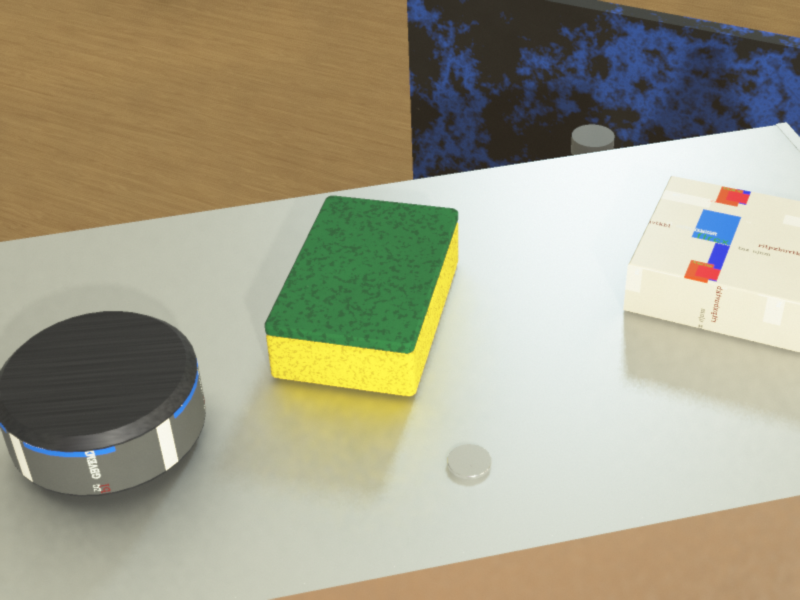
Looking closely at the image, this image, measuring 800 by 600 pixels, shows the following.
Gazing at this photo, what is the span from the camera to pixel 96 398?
1.636ft

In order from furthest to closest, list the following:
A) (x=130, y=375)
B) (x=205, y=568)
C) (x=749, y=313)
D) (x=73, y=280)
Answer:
1. (x=73, y=280)
2. (x=749, y=313)
3. (x=130, y=375)
4. (x=205, y=568)

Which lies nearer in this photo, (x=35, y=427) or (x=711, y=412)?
(x=35, y=427)

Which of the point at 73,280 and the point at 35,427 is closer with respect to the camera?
the point at 35,427

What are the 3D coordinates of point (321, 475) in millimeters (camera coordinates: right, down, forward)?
(-33, 73, 509)

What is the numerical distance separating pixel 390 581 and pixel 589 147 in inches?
18.26

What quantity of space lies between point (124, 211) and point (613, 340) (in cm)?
211.9

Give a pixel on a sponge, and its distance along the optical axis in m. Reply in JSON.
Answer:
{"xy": [364, 295], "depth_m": 0.549}

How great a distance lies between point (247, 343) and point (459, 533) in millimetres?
151

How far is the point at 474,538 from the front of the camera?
1.576ft

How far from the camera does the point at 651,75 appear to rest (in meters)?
1.189

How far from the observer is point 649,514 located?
487mm

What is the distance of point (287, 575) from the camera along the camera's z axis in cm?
47.0

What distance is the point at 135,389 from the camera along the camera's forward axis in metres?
0.502

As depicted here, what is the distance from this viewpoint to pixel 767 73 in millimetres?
1131

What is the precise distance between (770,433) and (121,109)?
2560 millimetres

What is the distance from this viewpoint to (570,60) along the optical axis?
122.1cm

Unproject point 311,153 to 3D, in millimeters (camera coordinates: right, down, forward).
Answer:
(-196, -325, 2713)
